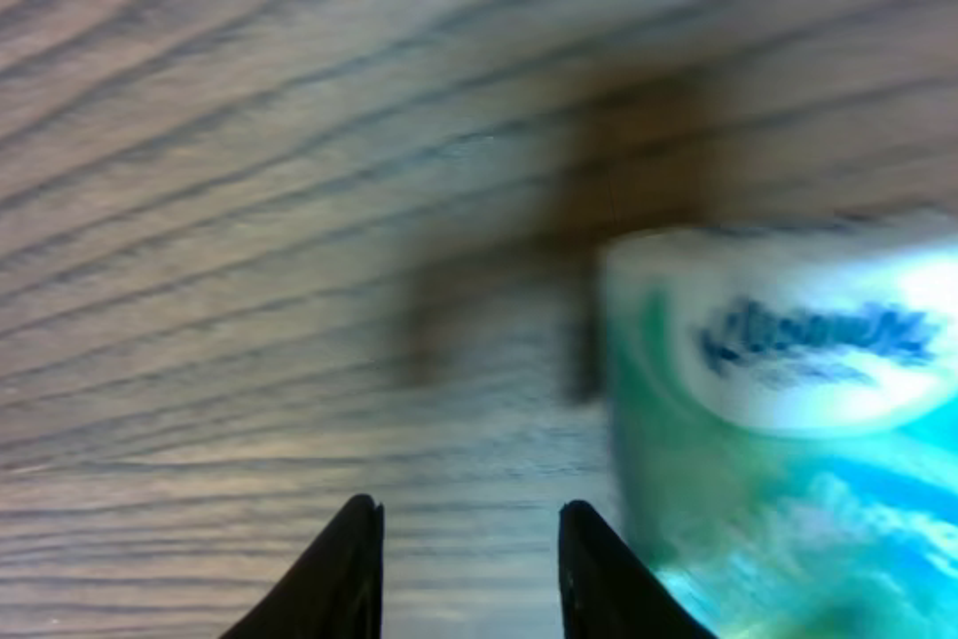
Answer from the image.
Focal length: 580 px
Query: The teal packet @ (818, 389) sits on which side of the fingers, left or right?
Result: From what I can see, right.
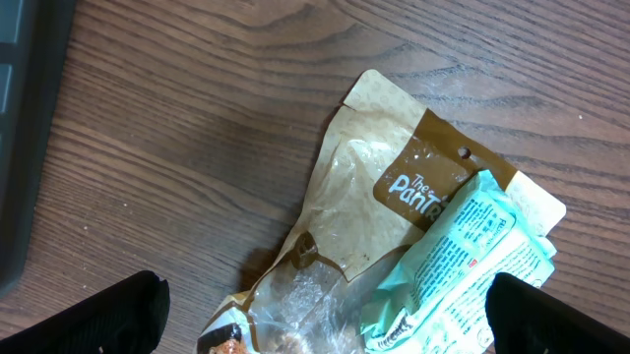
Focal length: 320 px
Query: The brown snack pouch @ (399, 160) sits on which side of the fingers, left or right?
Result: From what I can see, right.
